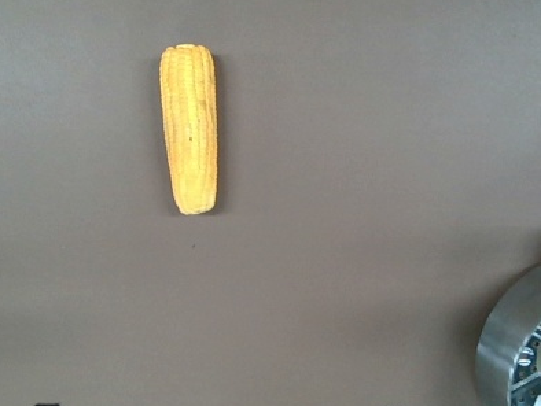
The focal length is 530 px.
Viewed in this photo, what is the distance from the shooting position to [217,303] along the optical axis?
1.817ft

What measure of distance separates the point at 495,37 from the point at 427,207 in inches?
6.95

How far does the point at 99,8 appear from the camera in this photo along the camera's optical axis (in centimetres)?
51.1

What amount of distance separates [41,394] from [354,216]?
1.272 feet

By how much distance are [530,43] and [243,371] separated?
441mm

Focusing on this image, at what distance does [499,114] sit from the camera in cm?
53.6

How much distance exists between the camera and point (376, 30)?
52.1 centimetres

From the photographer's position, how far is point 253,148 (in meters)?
0.533

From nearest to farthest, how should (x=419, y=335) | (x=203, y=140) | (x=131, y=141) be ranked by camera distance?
1. (x=203, y=140)
2. (x=131, y=141)
3. (x=419, y=335)

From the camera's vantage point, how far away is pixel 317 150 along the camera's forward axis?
53.5 centimetres

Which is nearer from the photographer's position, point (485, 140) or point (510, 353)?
point (510, 353)

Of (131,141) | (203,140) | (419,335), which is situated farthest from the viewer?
(419,335)

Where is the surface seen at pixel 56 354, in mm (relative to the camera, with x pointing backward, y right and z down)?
(-556, -229, 163)

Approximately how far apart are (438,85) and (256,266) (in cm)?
25.6

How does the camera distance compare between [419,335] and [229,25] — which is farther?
[419,335]

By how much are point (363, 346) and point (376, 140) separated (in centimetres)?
21.8

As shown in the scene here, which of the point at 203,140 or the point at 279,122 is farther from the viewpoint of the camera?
the point at 279,122

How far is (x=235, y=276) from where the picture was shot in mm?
550

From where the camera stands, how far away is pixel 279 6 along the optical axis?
51.6 cm

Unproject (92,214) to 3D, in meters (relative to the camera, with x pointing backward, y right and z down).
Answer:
(-0.537, -0.181, 0.012)

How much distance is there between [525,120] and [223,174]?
307 millimetres

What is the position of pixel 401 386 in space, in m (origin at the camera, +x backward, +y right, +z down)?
(-0.573, 0.143, 0.200)

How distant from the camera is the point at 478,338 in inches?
22.34
